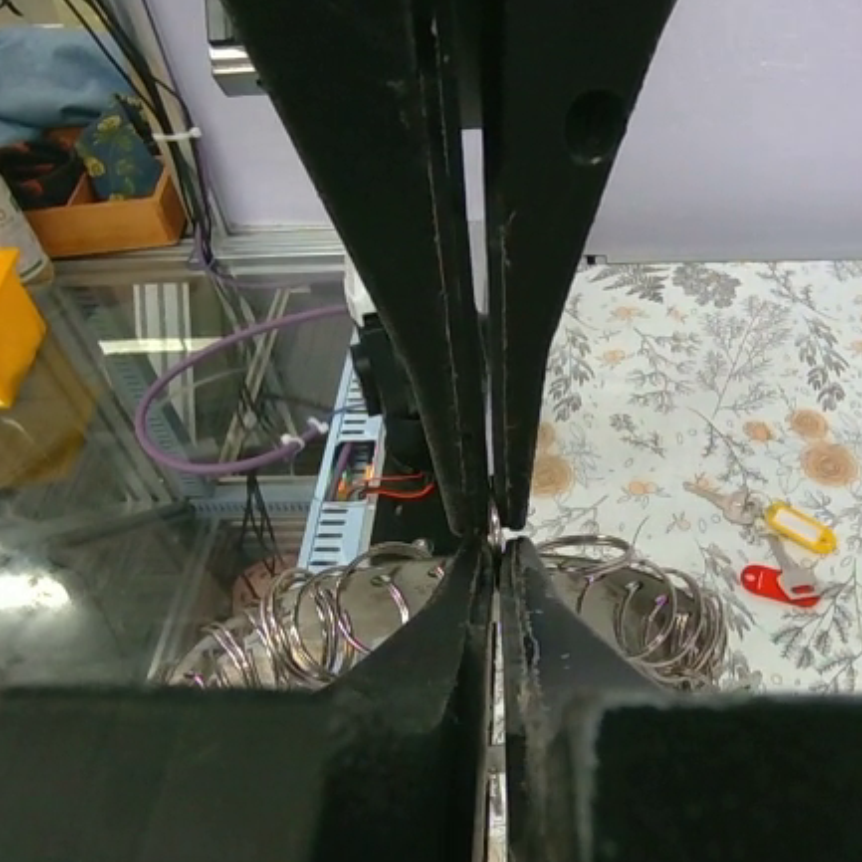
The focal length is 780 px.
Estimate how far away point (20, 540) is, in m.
0.541
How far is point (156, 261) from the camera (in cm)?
76.0
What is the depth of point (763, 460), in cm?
55.6
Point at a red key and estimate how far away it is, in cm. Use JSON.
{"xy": [761, 580], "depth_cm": 49.0}
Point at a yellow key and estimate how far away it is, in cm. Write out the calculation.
Pixel: (783, 516)
Opposite edges: (765, 509), (835, 547)
Apparent span = √((835 - 765)² + (547 - 509)²) = 80 px
Physical span ≈ 5.0 cm
Depth = focal length × physical span / apparent span = 780 × 5.0 / 80 = 48.8 cm
